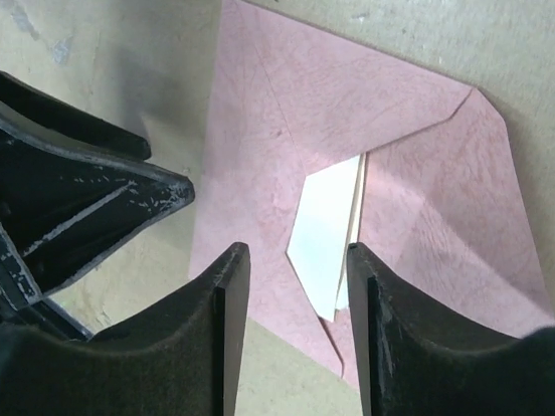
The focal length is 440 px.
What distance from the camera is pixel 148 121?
244 millimetres

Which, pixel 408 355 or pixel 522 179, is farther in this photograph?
pixel 522 179

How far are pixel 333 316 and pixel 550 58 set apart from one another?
147 mm

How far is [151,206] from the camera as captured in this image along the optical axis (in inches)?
7.79

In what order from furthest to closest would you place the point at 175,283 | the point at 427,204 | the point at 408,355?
the point at 175,283 → the point at 427,204 → the point at 408,355

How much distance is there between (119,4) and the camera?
0.22 metres

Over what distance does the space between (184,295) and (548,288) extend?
13.2cm

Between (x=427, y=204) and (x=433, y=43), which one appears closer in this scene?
(x=433, y=43)

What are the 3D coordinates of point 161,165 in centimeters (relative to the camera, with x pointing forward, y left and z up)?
(25.3, 6.6, 2.4)

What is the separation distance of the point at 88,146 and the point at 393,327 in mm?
137

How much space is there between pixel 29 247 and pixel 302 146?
11.3cm

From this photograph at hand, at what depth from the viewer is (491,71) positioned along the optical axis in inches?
5.43

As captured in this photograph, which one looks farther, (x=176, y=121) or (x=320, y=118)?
(x=176, y=121)

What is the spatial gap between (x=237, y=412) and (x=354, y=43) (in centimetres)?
26.7

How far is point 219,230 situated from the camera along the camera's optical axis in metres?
0.24

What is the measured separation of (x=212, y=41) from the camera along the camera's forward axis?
0.20 meters

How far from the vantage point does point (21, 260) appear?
160mm

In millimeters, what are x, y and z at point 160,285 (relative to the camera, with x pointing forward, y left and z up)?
(305, 80, -53)

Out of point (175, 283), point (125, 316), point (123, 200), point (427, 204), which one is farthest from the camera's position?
point (125, 316)

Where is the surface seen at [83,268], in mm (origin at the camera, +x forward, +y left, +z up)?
(185, 80, -25)

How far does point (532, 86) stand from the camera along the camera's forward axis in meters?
0.13

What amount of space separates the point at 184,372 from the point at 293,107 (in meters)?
0.14

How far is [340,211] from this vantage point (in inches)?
7.55
